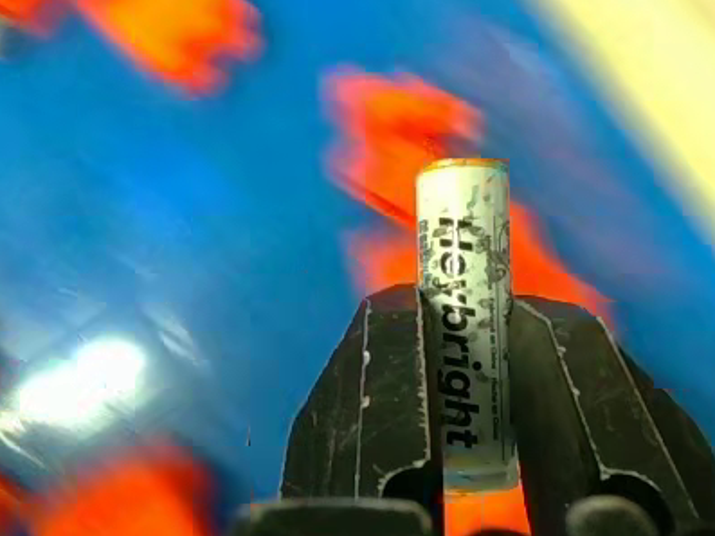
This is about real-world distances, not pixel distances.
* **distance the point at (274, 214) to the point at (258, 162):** 1.5 centimeters.
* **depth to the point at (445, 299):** 10.1 centimeters.
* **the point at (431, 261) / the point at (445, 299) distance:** 0.6 centimeters.
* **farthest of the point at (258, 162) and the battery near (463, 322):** The point at (258, 162).
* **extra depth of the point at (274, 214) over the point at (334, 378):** 11.5 centimeters.
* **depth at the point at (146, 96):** 20.1 centimeters.
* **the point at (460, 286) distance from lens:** 10.1 centimeters.
